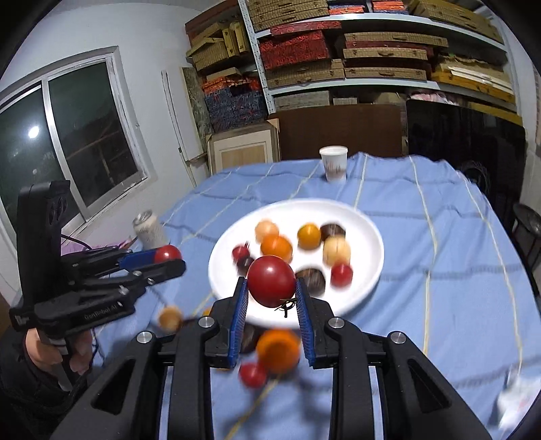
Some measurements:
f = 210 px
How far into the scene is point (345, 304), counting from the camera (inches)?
8.1 inches

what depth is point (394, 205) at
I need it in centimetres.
38.1 centimetres

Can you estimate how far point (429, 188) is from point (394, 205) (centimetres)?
14.3 centimetres

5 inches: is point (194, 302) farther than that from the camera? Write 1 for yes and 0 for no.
1

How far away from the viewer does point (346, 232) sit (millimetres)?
327 millimetres

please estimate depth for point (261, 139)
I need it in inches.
54.4 inches

